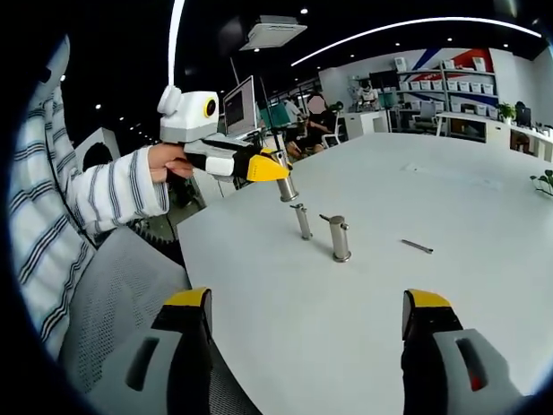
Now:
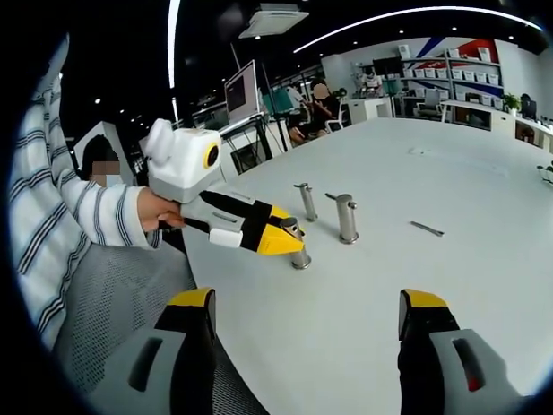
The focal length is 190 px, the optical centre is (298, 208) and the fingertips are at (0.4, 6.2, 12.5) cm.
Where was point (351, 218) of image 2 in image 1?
[344, 238]
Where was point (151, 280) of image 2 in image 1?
[151, 289]
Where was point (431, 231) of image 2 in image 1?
[421, 249]
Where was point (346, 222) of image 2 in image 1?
[339, 242]
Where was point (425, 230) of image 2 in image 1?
[416, 248]
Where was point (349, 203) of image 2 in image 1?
[342, 224]
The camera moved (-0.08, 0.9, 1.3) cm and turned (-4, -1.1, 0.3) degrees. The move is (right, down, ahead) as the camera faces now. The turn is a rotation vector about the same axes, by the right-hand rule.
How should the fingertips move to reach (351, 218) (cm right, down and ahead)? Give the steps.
Match in image 1: (344, 238)
Lens distortion: small
Corrected for the turn = (344, 238) rotated by (4, 1.1, -0.3) degrees = (348, 224)
Disparity in y = 224 − 218 = 6 px, too small to triangulate
Depth by eye ≈ 22.6 cm
Right of the camera ≈ 6.6 cm
Down from the camera ≈ 1.2 cm
Offset = (right, down, depth) − fingertips = (6.6, 1.2, 22.6) − (0.4, 6.2, 12.5) = (6.2, -5.0, 10.1) cm
Would closing now pinch that exact spot? no
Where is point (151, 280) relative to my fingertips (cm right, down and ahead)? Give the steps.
Match in image 1: (151, 289)
Lens distortion: too large to triangulate
Depth by eye ≈ 20.2 cm
Right of the camera ≈ -21.7 cm
Down from the camera ≈ 10.6 cm
Offset = (right, down, depth) − fingertips = (-21.7, 10.6, 20.2) − (0.4, 6.2, 12.5) = (-22.1, 4.4, 7.7) cm
Would closing now pinch that exact spot? no
